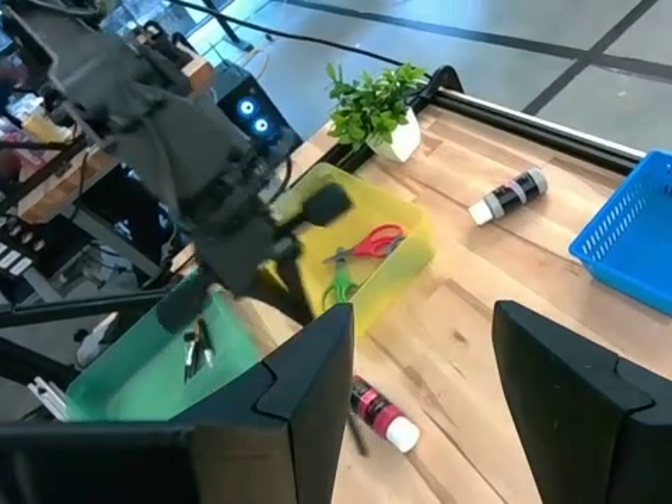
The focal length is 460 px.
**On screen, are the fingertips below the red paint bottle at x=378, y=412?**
No.

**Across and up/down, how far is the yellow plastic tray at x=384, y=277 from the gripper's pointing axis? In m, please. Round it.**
The gripper should go 0.02 metres to the left and 0.17 metres down.

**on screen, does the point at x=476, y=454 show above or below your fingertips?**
The point at x=476, y=454 appears below the fingertips in the photo.

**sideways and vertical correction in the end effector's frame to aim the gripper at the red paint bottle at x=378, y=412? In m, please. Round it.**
The sideways and vertical offset from the gripper's axis to the red paint bottle at x=378, y=412 is 0.02 metres to the left and 0.26 metres down.

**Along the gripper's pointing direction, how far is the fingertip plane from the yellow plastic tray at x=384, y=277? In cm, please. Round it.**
Approximately 41 centimetres.

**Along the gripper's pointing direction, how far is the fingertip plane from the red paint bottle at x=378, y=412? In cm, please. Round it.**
28 centimetres ahead.

